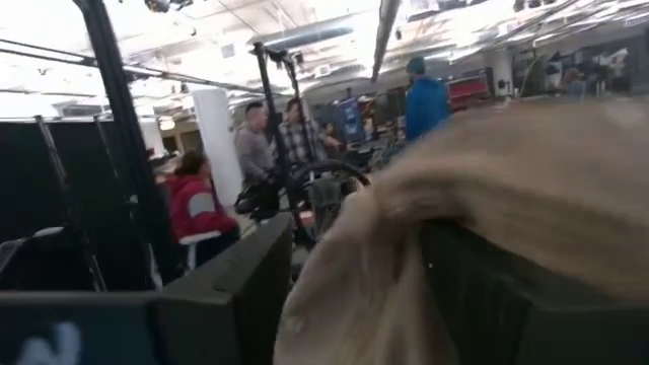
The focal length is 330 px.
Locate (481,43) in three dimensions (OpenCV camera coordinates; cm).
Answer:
(201.1, -176.3, 413.6)

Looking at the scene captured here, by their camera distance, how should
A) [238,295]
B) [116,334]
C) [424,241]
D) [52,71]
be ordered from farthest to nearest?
[52,71] > [424,241] > [238,295] > [116,334]

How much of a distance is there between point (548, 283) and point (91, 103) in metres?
4.608

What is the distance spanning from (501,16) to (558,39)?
2.259 ft

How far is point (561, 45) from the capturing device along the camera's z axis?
12.511ft

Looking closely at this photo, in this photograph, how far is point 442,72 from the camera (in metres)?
4.286

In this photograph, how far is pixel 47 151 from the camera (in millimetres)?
2518

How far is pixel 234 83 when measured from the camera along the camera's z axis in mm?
4211

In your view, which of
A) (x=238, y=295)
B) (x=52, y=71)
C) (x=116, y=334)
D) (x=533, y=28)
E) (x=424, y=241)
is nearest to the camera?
(x=116, y=334)

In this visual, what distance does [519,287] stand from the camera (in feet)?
0.204

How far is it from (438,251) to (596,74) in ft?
15.916

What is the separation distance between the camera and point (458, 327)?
0.275 feet

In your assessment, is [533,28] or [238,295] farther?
[533,28]

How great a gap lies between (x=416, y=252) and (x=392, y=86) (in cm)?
454.6

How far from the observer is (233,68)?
13.627ft

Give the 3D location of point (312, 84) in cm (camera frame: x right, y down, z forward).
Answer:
(-11.3, -132.4, 445.2)

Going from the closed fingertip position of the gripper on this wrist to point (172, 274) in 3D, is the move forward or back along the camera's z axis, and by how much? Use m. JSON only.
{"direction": "forward", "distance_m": 0.525}

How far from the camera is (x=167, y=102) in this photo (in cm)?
411.8

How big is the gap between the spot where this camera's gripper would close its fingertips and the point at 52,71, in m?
4.479

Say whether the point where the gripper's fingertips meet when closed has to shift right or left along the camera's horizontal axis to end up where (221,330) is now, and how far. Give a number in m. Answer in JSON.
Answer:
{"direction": "left", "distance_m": 0.028}

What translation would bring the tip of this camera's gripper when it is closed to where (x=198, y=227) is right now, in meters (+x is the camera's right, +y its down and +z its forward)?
(-0.739, 0.244, 1.853)

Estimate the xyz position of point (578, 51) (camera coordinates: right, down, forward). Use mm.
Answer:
(2935, -1506, 3739)

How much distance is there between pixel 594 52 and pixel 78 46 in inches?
217.82

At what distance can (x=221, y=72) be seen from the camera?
13.548ft

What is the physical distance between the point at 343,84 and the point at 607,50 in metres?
2.981

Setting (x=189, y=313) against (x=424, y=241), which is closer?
(x=189, y=313)

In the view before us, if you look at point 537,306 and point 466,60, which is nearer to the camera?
point 537,306
